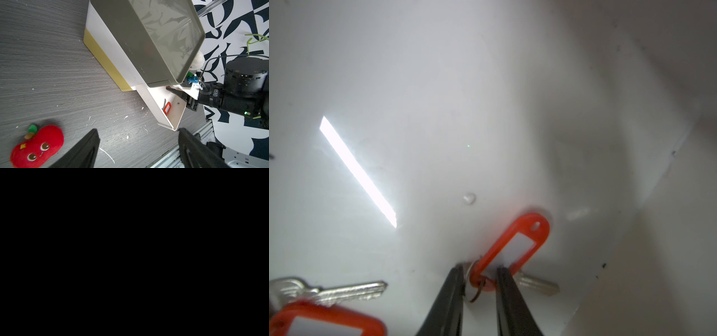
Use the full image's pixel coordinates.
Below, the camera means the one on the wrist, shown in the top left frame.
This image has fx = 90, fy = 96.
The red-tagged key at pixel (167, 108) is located 27 cm from the end effector's fingertips.
